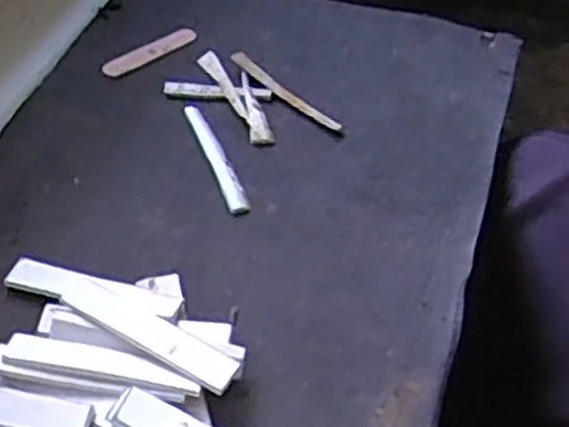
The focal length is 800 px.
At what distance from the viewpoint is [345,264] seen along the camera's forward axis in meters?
0.498

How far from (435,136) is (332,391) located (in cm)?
21.8

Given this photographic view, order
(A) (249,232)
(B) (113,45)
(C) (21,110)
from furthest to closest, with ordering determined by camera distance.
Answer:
(B) (113,45)
(C) (21,110)
(A) (249,232)

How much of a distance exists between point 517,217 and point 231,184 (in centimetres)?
19.3

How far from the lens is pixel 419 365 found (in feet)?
1.479

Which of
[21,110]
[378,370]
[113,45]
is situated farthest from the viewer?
[113,45]

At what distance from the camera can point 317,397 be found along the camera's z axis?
0.438 m

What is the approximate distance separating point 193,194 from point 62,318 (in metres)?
0.131

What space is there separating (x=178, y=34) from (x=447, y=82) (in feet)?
0.720

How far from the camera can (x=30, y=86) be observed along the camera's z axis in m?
0.583

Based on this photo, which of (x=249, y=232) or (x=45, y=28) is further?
(x=45, y=28)

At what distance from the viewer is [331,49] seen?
2.135ft

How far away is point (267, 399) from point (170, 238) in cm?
12.5

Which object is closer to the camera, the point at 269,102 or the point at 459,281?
the point at 459,281

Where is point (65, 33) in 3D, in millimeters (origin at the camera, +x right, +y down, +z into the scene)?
(-179, -147, 631)

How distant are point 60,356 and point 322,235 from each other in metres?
0.179

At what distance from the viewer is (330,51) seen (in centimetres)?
65.0

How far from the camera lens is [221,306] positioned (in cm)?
47.0

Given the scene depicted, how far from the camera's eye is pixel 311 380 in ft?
1.457

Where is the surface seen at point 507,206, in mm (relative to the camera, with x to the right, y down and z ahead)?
(151, -5, 561)

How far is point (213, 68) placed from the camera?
2.035ft

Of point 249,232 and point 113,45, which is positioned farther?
point 113,45

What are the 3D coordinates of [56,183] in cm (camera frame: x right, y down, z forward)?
(-15.6, -2.0, 53.4)
